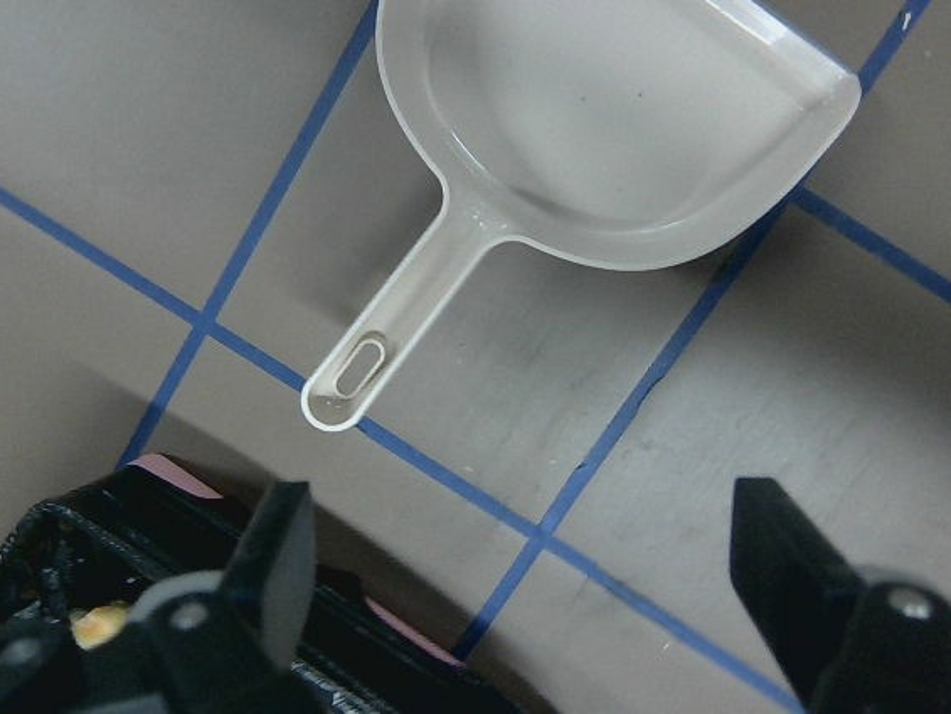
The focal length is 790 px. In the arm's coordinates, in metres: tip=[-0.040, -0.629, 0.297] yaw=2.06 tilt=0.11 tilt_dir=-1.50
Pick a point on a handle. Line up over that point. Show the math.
Handle: pixel (361, 364)
Going straight down, the gripper lands at: (551, 294)
Gap right in the picture ≈ -0.091 m
Gap up in the picture ≈ -0.024 m
Picture right, in the arm's axes = (cos(yaw), sin(yaw)) = (cos(2.06), sin(2.06)) = (-0.470, 0.883)
Picture up, in the arm's axes = (-sin(yaw), cos(yaw)) = (-0.883, -0.470)
Move = gap right × picture right + gap up × picture up = -0.091 × (-0.470, 0.883) + (-0.024) × (-0.883, -0.470) = (0.064, -0.069) m
Goal = tip + move = (-0.040, -0.629) + (0.064, -0.069) = (0.024, -0.698) m
Length of the move = √(0.064² + (-0.069)²) = 0.094 m
Lined up to begin with (within 0.02 m)? 0.094 ≥ 0.02, so no
